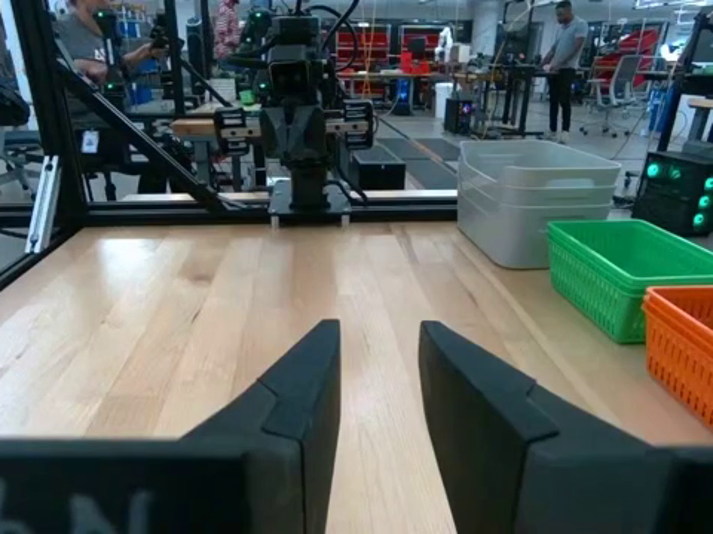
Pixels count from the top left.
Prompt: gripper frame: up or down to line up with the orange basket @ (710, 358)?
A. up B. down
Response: B.

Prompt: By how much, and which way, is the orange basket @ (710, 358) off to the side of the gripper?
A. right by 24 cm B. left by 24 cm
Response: A.

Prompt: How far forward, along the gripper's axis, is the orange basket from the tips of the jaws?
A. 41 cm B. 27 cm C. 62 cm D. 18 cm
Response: D.

